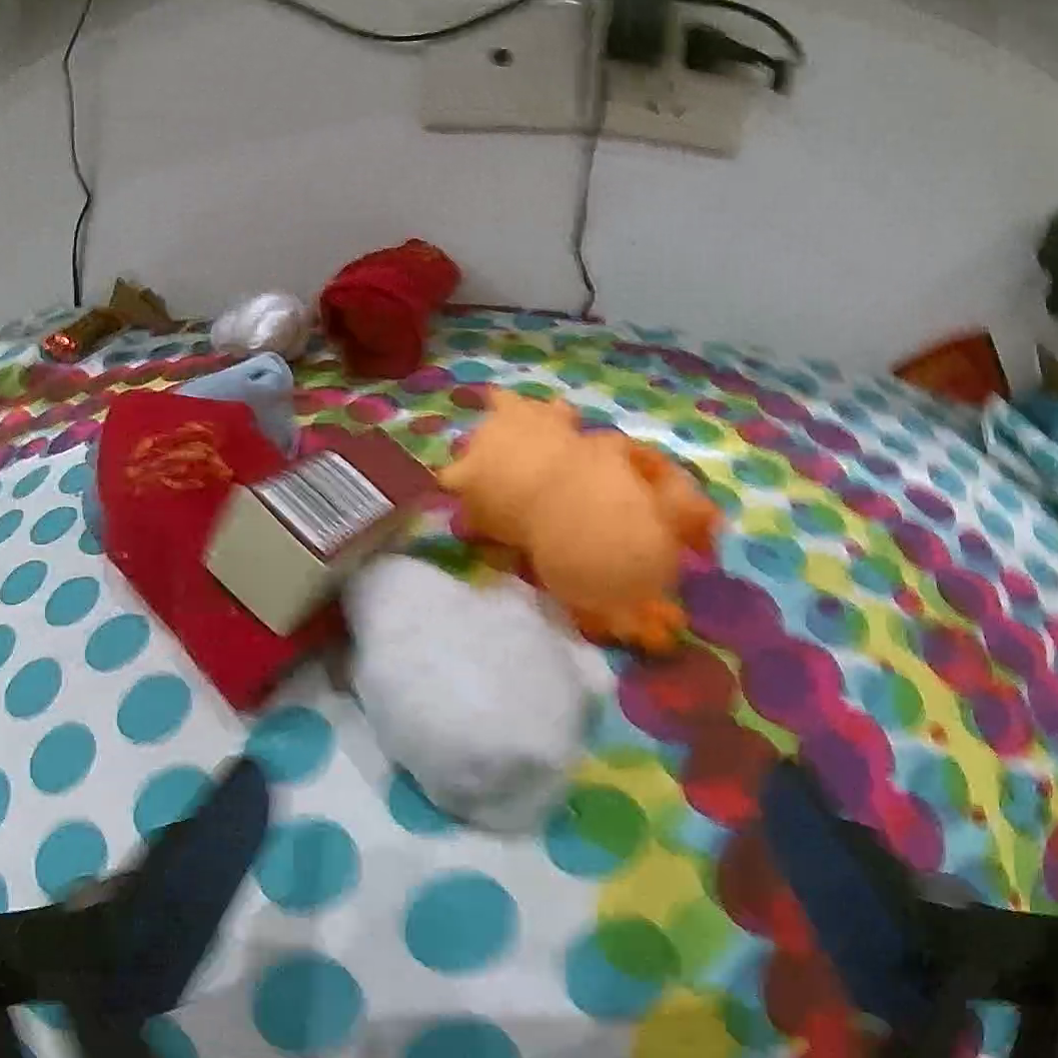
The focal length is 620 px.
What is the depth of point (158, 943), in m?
0.066
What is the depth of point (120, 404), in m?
0.163
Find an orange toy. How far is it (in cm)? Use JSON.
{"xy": [598, 511], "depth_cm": 15.4}
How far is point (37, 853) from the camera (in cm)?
11.8
